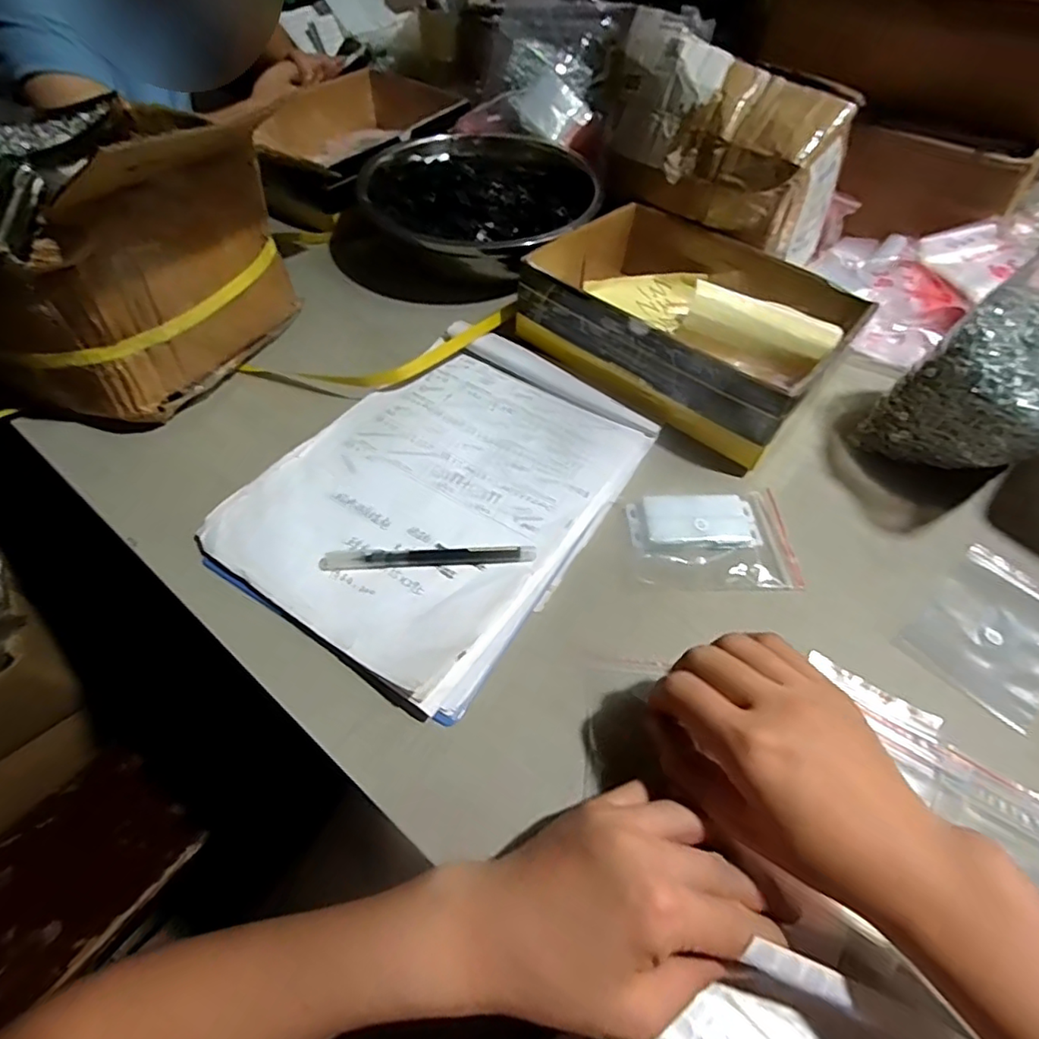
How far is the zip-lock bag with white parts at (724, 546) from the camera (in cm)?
42.2
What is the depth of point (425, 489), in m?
0.439
